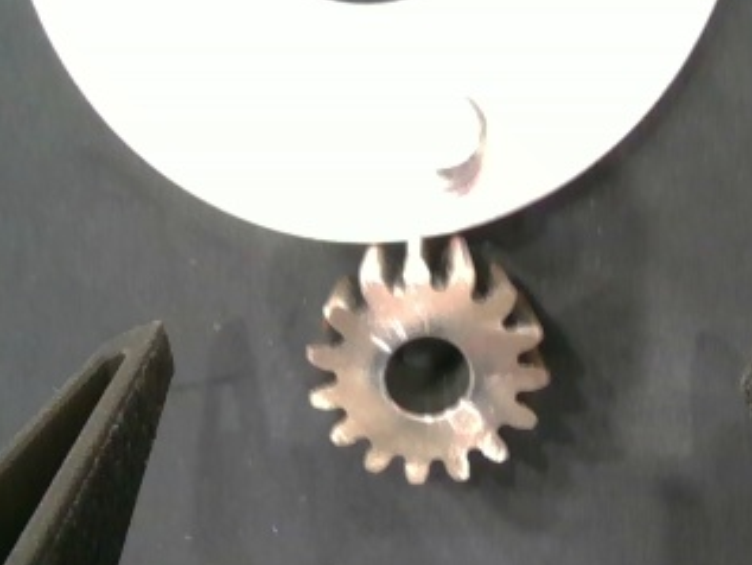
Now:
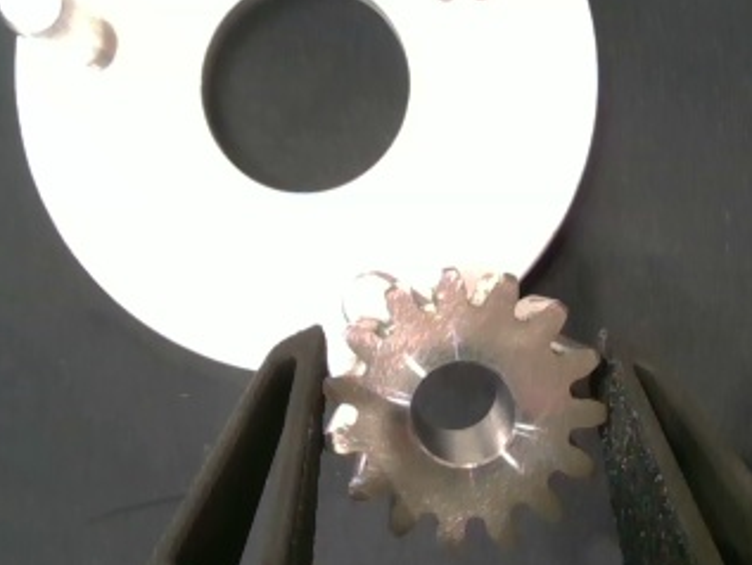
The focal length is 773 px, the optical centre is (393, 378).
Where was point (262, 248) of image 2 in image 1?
[300, 71]
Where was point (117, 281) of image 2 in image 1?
[116, 104]
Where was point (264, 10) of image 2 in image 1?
out of view
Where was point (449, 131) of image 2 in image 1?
out of view
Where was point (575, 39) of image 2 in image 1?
out of view
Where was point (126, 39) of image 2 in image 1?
out of view
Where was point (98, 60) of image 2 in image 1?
out of view
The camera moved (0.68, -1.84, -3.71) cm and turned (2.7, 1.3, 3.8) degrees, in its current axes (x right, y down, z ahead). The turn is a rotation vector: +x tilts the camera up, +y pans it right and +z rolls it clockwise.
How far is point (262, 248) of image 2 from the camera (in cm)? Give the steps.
In image 1: (300, 71)
Lens distortion: small
Without the rotation = (300, 71) rotated by (-2.7, -1.3, -3.8) degrees = (265, 119)
Shift in y = 119 - 248 = -129 px
Pixels from centre = 119 - 378 = -259 px
Depth = (focal length * move down - pixels from centre * move ahead) / shift = (773 * (-1.84) - (-259) * (-3.71)) / (-129) = (-1422.32 - 960.89) / (-129) = -2383.21 / (-129) = 18.5 cm
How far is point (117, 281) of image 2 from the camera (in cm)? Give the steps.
In image 1: (116, 104)
Lens distortion: small
Without the rotation = (116, 104) rotated by (-2.7, -1.3, -3.8) degrees = (84, 161)
Shift in y = 161 - 281 = -120 px
Pixels from centre = 161 - 378 = -217 px
Depth = (focal length * move down - pixels from centre * move ahead) / shift = (773 * (-1.84) - (-217) * (-3.71)) / (-120) = (-1422.32 - 805.07) / (-120) = -2227.39 / (-120) = 18.6 cm
